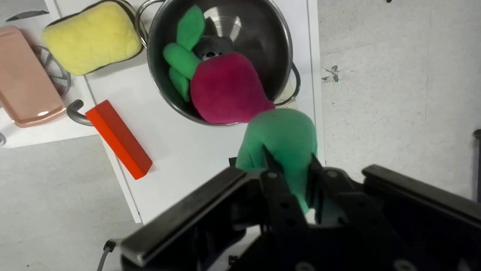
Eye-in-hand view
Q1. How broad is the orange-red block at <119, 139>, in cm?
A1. 2.8

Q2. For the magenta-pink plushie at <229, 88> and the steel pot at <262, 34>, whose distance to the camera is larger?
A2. steel pot

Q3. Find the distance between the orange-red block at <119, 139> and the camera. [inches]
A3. 11.6

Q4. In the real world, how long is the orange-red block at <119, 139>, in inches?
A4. 3.5

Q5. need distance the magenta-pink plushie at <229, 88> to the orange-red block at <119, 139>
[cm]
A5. 14.8

